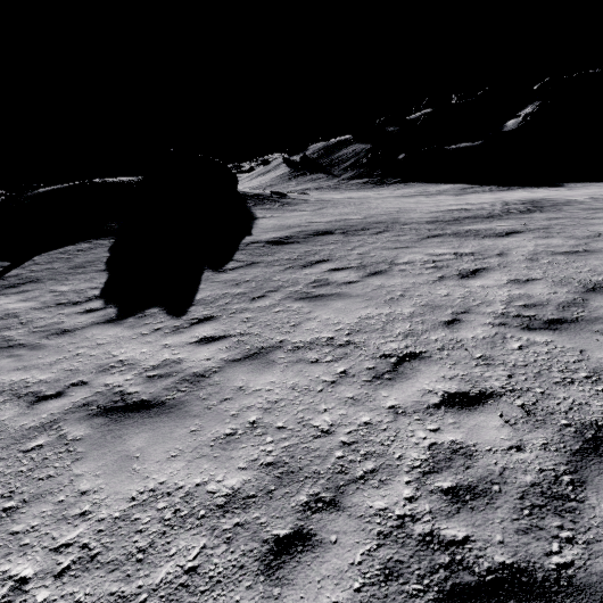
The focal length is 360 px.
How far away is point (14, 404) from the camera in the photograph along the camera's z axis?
494cm

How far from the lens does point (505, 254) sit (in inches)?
334

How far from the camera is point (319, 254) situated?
36.1ft

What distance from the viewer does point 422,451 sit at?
319 centimetres

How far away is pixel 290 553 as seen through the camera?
250 cm

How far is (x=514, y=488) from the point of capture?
106 inches

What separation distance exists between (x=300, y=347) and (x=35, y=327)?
609 centimetres

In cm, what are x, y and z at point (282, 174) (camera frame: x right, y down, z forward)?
(-370, -2667, 7783)

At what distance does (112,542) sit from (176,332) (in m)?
4.22

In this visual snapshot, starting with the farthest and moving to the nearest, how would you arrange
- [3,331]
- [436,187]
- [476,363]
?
1. [436,187]
2. [3,331]
3. [476,363]

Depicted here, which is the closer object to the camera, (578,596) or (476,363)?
(578,596)

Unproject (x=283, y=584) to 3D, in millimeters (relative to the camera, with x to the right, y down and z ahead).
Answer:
(-109, 1834, 2312)

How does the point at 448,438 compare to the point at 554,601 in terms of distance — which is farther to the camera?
the point at 448,438

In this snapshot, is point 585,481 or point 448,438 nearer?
point 585,481

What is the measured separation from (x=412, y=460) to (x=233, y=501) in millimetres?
1560

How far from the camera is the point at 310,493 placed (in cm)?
295

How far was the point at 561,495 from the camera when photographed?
258 centimetres

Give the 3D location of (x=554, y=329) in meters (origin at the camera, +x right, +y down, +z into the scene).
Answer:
(3.53, 0.39, 4.89)

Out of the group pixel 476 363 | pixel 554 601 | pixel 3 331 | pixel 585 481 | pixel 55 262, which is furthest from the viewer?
pixel 55 262

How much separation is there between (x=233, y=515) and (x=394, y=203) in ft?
74.7

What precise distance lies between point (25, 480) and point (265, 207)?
2079 centimetres

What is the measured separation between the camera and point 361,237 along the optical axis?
498 inches

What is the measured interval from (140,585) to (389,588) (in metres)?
1.67
